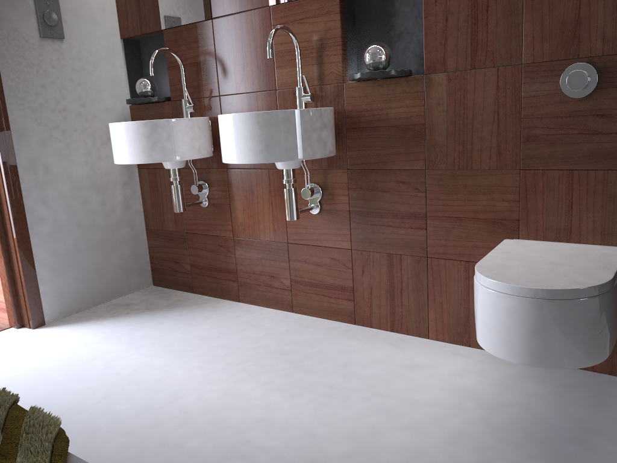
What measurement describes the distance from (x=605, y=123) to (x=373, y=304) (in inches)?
40.2

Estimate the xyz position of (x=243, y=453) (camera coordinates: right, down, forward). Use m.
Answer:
(-0.17, 0.58, 1.39)

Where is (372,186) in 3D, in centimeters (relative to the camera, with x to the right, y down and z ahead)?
(24, -17, 200)

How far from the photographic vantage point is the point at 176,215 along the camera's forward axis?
105 inches

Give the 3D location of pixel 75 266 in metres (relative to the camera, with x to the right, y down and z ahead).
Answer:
(-1.10, 0.16, 2.51)

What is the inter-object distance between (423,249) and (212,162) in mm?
1065

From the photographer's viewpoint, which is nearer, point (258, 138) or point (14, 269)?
point (258, 138)

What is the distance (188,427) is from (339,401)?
45 cm

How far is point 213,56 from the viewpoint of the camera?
2307 millimetres

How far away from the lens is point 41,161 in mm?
2349

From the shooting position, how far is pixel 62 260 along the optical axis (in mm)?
2458

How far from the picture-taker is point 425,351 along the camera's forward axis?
1.90 m

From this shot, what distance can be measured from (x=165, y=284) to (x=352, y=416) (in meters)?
1.60

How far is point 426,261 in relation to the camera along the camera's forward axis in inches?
76.1

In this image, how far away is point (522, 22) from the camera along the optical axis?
1.59 metres

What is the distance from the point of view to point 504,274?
1305mm

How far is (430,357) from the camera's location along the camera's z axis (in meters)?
1.85

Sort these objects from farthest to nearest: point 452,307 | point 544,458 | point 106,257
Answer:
point 106,257 > point 452,307 > point 544,458

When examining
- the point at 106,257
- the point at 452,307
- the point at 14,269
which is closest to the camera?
the point at 452,307

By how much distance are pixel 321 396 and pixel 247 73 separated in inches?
52.5

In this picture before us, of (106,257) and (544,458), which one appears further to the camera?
(106,257)

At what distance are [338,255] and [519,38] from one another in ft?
3.30

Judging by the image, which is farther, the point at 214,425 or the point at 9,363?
the point at 9,363
